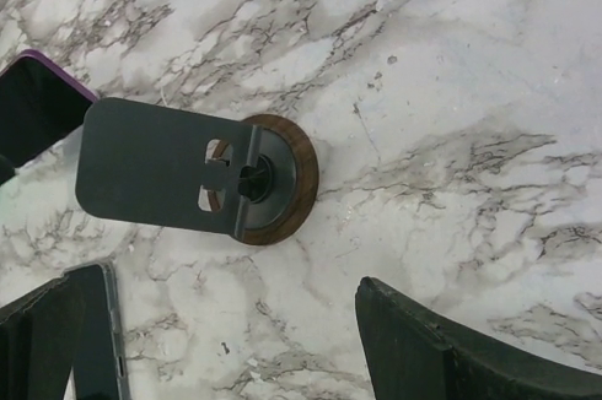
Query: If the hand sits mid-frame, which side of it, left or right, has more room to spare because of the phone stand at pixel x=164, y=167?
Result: right
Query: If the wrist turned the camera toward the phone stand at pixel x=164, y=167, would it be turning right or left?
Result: left
